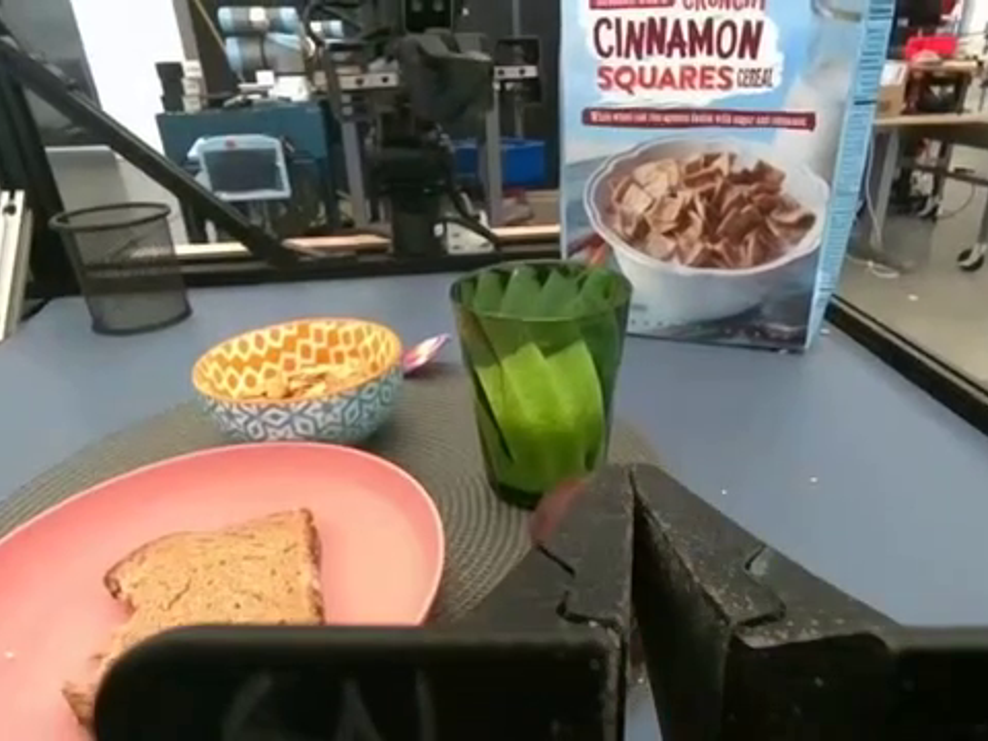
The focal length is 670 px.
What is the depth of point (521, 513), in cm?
34.6
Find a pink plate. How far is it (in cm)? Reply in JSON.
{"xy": [1, 637], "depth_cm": 25.7}
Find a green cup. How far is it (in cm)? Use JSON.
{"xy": [536, 301], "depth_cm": 37.3}
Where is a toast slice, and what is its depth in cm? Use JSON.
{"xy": [233, 575], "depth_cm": 28.7}
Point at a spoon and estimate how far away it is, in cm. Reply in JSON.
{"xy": [425, 350], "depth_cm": 49.9}
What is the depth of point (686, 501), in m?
0.088
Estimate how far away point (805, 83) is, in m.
0.440
